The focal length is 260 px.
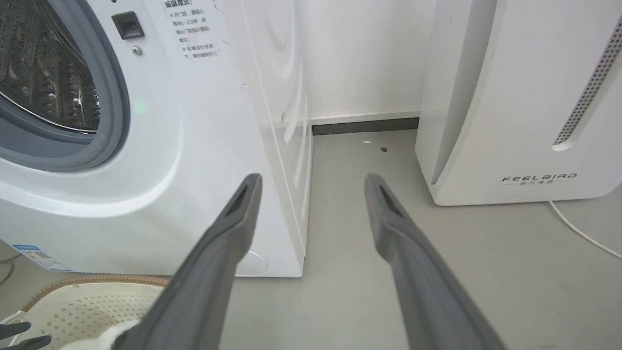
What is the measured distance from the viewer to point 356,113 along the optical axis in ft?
2.692

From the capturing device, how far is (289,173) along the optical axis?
43.3cm

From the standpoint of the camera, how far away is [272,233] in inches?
16.00

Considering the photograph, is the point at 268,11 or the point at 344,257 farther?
the point at 344,257

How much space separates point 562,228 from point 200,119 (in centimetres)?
71.8

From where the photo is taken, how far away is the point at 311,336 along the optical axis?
458mm

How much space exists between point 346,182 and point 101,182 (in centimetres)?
53.4

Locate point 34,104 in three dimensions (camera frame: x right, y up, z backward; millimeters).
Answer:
(-480, 122, -419)

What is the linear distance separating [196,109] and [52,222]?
0.399 metres

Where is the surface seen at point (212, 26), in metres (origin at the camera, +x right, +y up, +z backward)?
(-0.081, 0.121, -0.205)

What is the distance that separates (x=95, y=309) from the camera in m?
0.461

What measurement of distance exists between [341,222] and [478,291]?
29.5cm

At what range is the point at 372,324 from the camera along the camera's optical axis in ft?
1.513

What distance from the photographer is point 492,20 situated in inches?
14.04

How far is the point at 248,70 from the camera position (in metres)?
0.251

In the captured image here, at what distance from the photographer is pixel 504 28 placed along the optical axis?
32.6 cm

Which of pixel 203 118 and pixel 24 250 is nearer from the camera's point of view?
pixel 203 118

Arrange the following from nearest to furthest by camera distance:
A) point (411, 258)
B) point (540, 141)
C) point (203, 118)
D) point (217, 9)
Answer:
point (411, 258), point (217, 9), point (203, 118), point (540, 141)

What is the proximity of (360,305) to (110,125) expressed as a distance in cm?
48.4

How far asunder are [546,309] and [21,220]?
0.928 meters

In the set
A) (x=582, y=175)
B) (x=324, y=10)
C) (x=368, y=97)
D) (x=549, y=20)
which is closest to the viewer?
(x=549, y=20)

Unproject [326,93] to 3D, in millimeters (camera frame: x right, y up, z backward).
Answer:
(47, 245, -779)

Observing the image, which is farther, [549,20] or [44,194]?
[44,194]
